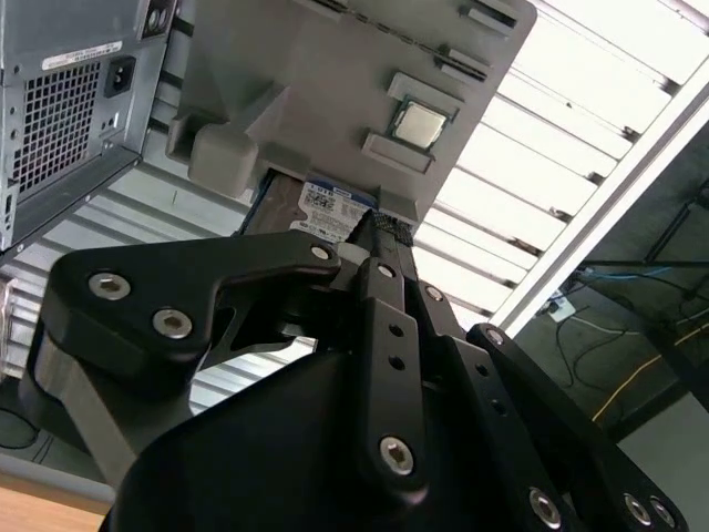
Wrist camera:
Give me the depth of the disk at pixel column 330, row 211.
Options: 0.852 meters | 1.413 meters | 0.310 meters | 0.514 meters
0.310 meters
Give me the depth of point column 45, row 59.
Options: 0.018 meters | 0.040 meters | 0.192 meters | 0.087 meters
0.192 meters
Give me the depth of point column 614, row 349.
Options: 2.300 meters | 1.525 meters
1.525 meters
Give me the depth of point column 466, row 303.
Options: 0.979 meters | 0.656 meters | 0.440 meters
0.440 meters
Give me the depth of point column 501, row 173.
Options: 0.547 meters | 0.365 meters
0.365 meters
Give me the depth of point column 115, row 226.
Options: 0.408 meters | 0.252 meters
0.408 meters
